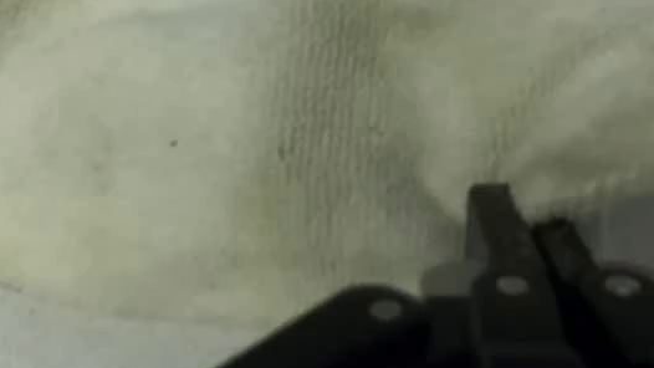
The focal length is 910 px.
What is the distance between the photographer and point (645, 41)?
0.528 feet

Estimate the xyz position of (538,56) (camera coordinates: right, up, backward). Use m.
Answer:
(0.039, 0.024, -0.167)

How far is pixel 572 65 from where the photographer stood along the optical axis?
165 millimetres

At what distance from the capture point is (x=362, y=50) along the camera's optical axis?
0.570ft

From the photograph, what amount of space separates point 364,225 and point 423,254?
0.01 metres

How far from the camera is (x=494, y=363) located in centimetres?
10.3

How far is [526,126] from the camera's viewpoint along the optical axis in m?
0.17

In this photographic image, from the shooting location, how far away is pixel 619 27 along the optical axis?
16.3cm

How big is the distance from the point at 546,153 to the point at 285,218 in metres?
0.05

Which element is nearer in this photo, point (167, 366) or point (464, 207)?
point (464, 207)

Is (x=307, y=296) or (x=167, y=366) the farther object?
(x=167, y=366)

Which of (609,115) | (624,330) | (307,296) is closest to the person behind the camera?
(624,330)

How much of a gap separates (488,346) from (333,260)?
0.07m

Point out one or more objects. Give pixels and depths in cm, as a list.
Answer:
- cloth [137, 127]: 18.0 cm

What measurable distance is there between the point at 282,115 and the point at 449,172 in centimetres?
3.3

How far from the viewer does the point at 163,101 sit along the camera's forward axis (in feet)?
0.58

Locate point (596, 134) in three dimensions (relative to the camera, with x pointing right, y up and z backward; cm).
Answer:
(4.9, 0.9, -16.4)

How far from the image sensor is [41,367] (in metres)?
0.31
